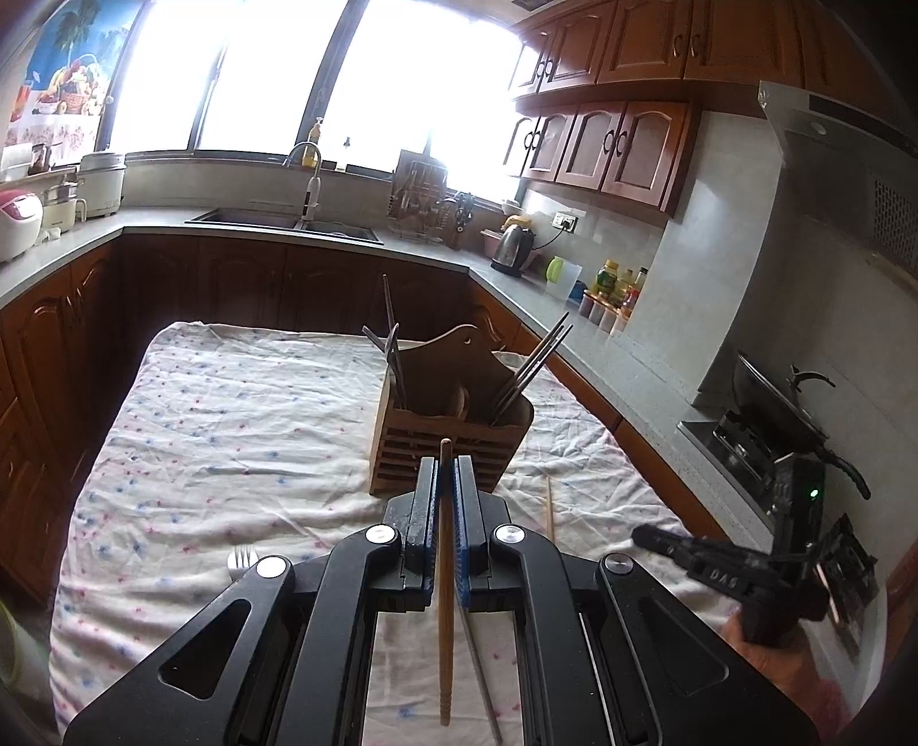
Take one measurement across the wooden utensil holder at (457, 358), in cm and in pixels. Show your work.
Actual size ≈ 15.6 cm
Edge pixels: (377, 413), (532, 406)
Apparent size = √((532 − 377)² + (413 − 406)²) = 155 px
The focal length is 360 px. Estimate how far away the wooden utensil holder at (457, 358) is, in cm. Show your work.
Distance from the camera = focal length × actual size ÷ apparent size = 360 × 15.6 ÷ 155 = 36.2 cm
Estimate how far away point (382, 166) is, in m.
1.677
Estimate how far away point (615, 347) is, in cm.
100.5
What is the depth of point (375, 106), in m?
1.488
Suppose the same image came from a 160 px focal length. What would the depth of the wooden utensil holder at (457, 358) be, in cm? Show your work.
Distance from the camera = focal length × actual size ÷ apparent size = 160 × 15.6 ÷ 155 = 16.1 cm
